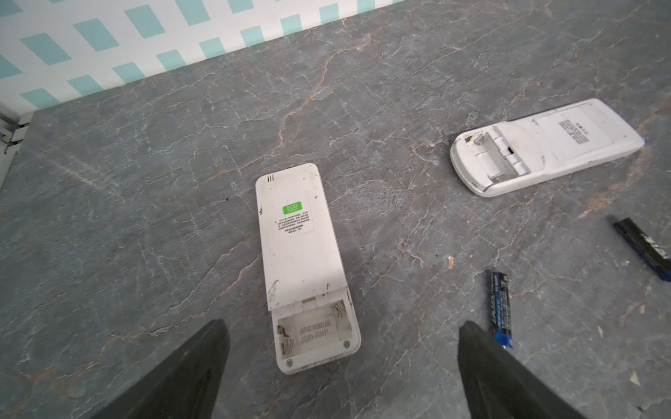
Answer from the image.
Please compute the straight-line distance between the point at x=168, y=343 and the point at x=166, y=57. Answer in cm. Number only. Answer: 35.5
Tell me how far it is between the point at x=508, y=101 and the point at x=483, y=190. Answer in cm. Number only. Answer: 11.7
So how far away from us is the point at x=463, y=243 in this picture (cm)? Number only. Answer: 18.1
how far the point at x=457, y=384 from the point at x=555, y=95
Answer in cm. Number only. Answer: 27.1
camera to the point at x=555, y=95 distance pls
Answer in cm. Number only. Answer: 23.9
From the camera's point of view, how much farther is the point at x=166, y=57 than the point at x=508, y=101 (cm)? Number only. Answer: 9.4
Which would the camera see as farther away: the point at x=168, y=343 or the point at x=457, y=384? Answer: point at x=168, y=343
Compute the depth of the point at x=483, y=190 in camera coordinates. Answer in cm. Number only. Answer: 18.8
